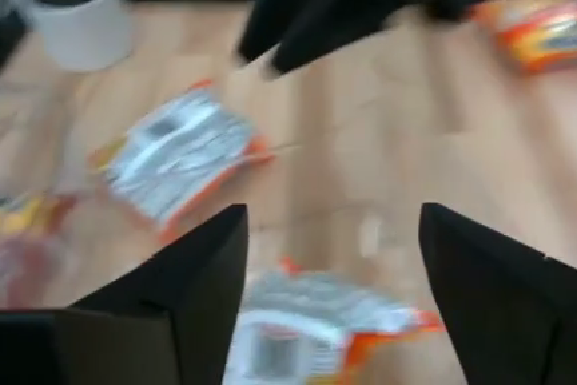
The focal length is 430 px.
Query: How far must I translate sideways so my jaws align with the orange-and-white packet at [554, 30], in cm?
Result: 26.0 centimeters to the right, approximately.
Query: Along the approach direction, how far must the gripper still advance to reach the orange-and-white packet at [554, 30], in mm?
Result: Estimated 366 millimeters.
